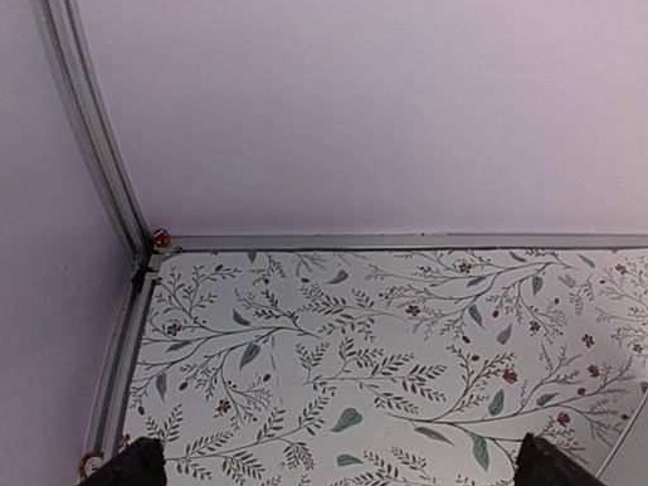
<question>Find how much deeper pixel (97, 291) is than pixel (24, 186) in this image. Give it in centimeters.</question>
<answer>13.1</answer>
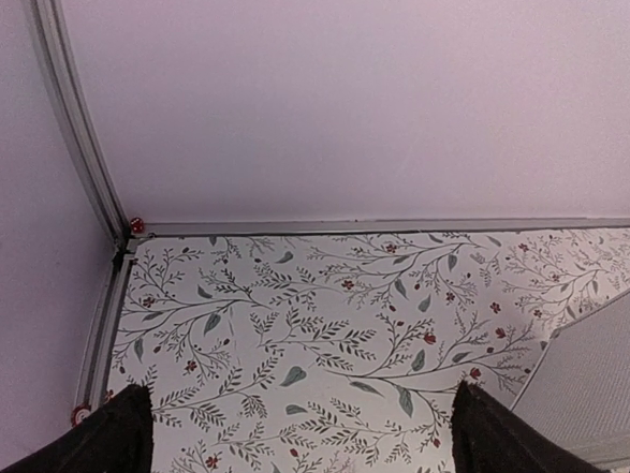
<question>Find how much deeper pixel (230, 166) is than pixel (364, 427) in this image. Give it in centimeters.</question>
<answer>11.8</answer>
